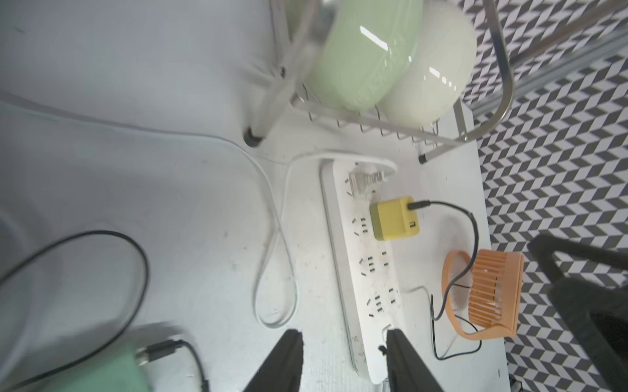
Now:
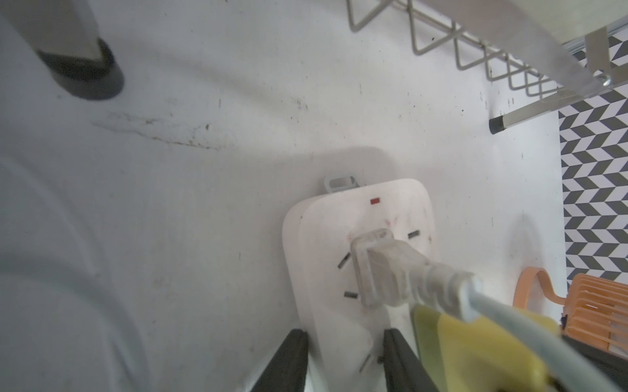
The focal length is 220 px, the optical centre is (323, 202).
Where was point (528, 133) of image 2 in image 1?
[450, 164]
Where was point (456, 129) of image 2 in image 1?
[393, 159]
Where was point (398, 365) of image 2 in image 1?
on the gripper
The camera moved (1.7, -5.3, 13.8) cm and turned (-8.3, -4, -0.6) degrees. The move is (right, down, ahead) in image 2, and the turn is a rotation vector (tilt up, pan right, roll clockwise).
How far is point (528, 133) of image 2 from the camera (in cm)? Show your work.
Same point in image 1: (450, 164)
Lens distortion: small
With the camera's turn undone = (450, 164) rotated by (8.3, 4, 0.6) degrees = (477, 129)
Shift in x = 477 - 528 = -51 px
Pixels from centre = 477 - 323 = 154 px
Depth = (focal length · move right - pixels from centre · move ahead) / shift = (220 · 1.7 - 154 · 13.8) / (-51) = (374 - 2125.2) / (-51) = -1751.2 / (-51) = 34.3 cm
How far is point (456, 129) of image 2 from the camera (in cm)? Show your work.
Same point in image 1: (393, 159)
Lens distortion: small
With the camera's turn undone = (393, 159) rotated by (8.3, 4, 0.6) degrees = (414, 124)
Shift in x = 414 - 456 = -42 px
Pixels from centre = 414 - 323 = 91 px
Depth = (focal length · move right - pixels from centre · move ahead) / shift = (220 · 1.7 - 91 · 13.8) / (-42) = (374 - 1255.8) / (-42) = -881.8 / (-42) = 21.0 cm
